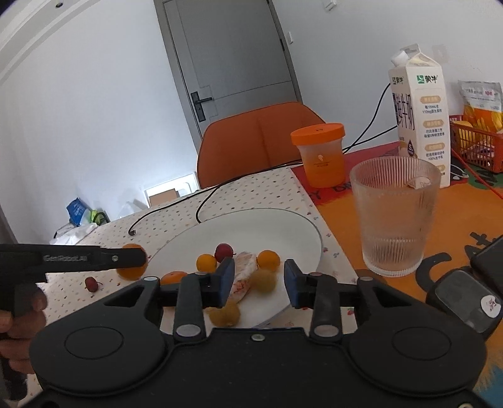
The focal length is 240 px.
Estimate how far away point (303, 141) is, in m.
0.395
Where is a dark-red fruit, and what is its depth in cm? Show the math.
Location: (224, 249)
Edges: (214, 256), (231, 248)
Size in the image = √((231 - 214)² + (256 - 248)²) = 19 px
Physical size ≈ 2.3 cm
Depth = focal length · physical size / size in the image = 240 · 2.3 / 19 = 29.1 cm
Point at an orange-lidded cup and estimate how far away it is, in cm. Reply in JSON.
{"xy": [318, 143], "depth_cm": 38.6}
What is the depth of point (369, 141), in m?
0.969
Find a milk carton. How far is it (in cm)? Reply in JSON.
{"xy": [416, 78], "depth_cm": 23.5}
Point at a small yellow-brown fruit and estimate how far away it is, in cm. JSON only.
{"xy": [262, 279], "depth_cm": 21.9}
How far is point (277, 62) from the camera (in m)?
1.542
